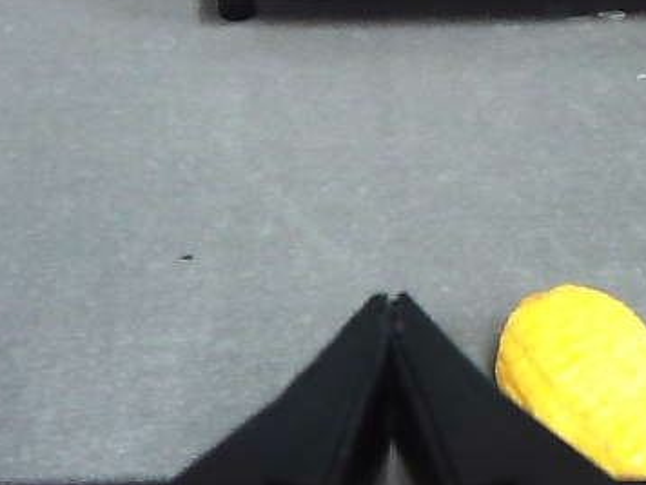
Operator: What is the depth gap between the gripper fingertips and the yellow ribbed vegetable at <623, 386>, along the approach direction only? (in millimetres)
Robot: 61 mm in the pointing direction.
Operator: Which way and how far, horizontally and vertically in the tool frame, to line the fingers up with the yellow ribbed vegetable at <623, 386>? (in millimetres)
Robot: Move 55 mm right and 50 mm down.
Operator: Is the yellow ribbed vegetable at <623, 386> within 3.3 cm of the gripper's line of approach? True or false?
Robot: false
